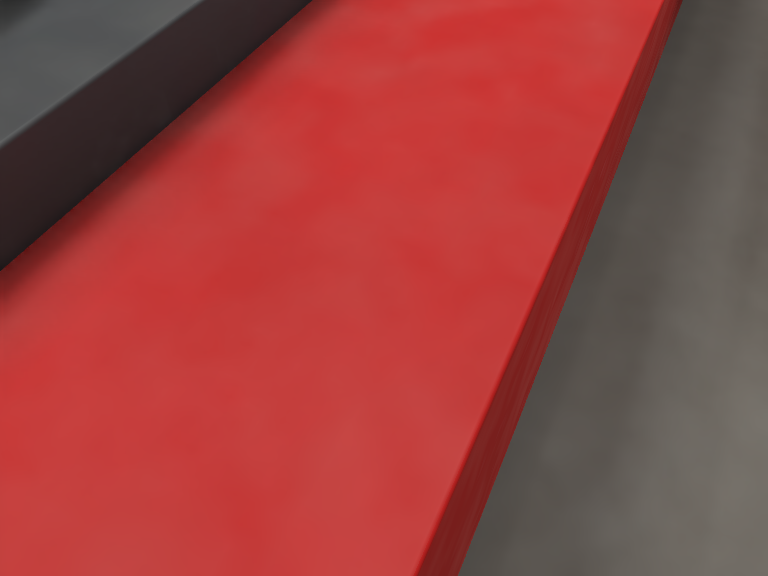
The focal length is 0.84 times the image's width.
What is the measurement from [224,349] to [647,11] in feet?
0.974

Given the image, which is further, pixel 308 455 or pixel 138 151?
pixel 138 151

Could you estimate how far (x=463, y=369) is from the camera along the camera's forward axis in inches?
8.16

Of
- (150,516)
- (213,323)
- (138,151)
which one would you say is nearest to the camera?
(150,516)

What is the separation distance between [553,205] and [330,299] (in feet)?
0.319

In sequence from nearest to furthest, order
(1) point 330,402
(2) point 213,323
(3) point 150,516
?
(3) point 150,516 → (1) point 330,402 → (2) point 213,323

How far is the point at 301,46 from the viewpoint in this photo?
1.107 ft

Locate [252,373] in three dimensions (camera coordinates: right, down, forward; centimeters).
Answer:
(-4.2, 2.7, 20.7)

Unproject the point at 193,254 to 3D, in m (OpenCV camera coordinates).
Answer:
(-0.071, -0.012, 0.242)

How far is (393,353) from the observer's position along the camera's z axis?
0.695ft

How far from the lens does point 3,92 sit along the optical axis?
0.242 metres

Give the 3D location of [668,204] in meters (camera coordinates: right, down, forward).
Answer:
(0.278, -0.081, 0.636)

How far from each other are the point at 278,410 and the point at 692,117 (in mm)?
688

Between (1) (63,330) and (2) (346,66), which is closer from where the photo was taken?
(1) (63,330)

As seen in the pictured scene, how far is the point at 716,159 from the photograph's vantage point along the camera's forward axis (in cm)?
68.0

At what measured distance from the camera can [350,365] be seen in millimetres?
209

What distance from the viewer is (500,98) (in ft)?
0.999

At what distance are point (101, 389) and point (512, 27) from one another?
27.2 cm

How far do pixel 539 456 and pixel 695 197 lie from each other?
33.6 centimetres

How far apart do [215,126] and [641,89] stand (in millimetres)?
349

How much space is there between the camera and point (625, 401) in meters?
0.495

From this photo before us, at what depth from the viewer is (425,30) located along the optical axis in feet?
1.136

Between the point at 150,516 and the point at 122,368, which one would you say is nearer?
the point at 150,516
